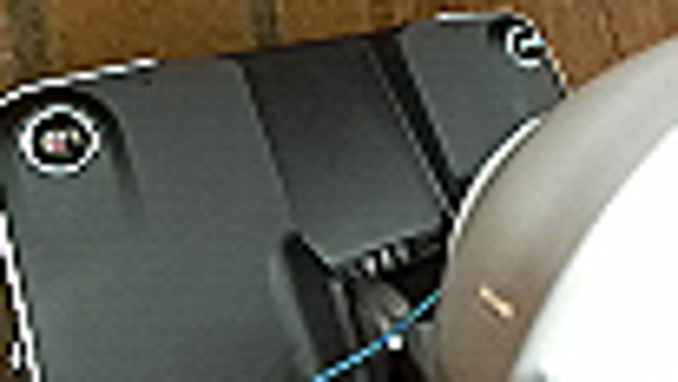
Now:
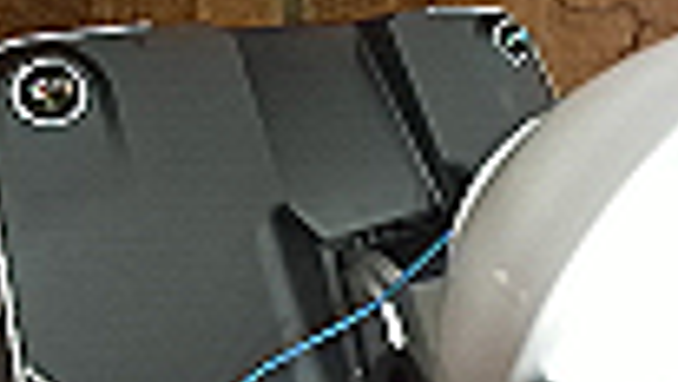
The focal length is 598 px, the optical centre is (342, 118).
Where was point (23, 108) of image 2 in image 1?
[36, 159]
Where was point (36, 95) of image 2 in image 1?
[48, 146]
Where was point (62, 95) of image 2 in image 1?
[73, 141]
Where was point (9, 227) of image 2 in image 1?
[28, 279]
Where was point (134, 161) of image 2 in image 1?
[145, 201]
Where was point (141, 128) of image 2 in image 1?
[150, 167]
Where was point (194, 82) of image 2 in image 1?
[200, 116]
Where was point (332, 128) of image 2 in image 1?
[342, 148]
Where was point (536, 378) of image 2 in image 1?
on the gripper
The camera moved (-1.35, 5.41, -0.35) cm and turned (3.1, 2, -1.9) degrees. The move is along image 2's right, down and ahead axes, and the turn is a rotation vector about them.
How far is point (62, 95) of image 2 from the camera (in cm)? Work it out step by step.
In image 1: (73, 141)
Lens distortion: small
With the camera's turn undone = (73, 141) rotated by (-3.1, -2, 1.9) degrees = (45, 165)
Shift in y = 165 - 95 = 70 px
Pixels from centre = 165 - 118 = 47 px
Depth = (focal length · move down - pixels from centre · move ahead) / shift = (598 · 5.41 - 47 · (-0.35)) / 70 = (3235.18 - (-16.45)) / 70 = 3251.63 / 70 = 46.5 cm
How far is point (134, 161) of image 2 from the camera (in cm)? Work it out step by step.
In image 1: (145, 201)
Lens distortion: small
With the camera's turn undone = (145, 201) rotated by (-3.1, -2, 1.9) degrees = (116, 228)
Shift in y = 228 - 161 = 67 px
Pixels from centre = 228 - 118 = 110 px
Depth = (focal length · move down - pixels from centre · move ahead) / shift = (598 · 5.41 - 110 · (-0.35)) / 67 = (3235.18 - (-38.5)) / 67 = 3273.68 / 67 = 48.9 cm
